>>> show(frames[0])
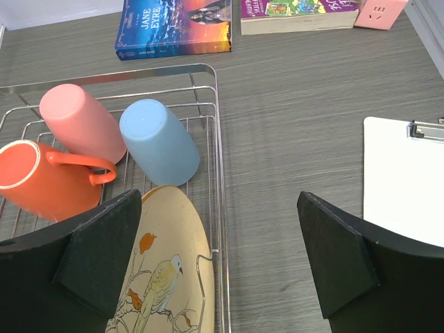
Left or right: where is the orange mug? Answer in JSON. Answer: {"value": "left"}
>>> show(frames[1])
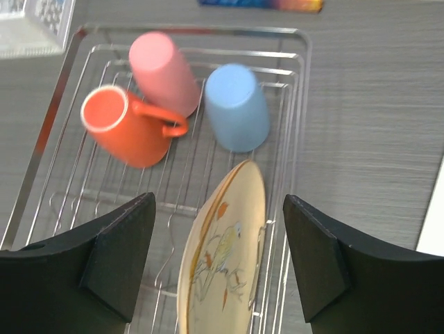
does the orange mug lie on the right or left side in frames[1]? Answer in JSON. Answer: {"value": "left"}
